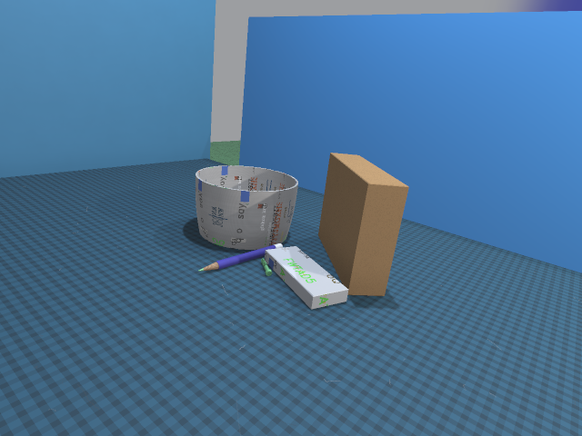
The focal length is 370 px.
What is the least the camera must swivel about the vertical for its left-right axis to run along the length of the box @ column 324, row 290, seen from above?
About 61 degrees.
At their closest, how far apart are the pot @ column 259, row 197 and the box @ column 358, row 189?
About 4 cm.
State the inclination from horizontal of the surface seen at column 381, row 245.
About 90 degrees.
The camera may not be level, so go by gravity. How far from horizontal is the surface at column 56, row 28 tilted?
About 90 degrees.
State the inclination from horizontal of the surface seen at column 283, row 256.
About 0 degrees.
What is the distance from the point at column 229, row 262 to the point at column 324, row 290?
About 12 cm.
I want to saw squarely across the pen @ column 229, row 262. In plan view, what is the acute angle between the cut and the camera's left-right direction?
About 43 degrees.
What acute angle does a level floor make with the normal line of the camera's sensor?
About 19 degrees.
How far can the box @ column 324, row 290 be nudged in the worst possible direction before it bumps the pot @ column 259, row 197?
About 3 cm.
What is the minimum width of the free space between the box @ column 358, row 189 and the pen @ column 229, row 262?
About 6 cm.
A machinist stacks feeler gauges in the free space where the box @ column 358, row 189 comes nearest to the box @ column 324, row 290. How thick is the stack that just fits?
About 1 cm.
